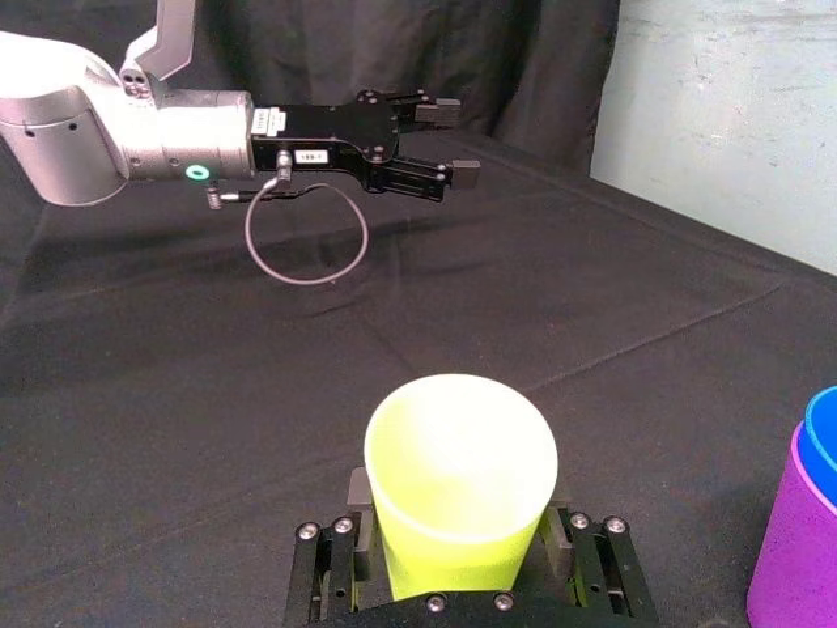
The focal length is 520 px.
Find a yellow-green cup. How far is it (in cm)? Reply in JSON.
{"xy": [461, 454], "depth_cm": 18.0}
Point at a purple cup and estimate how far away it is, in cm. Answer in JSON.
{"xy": [791, 594], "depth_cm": 16.1}
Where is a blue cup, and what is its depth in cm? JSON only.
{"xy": [815, 435], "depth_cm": 15.3}
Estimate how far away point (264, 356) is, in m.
0.339
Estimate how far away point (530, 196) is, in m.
0.571
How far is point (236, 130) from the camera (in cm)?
32.2
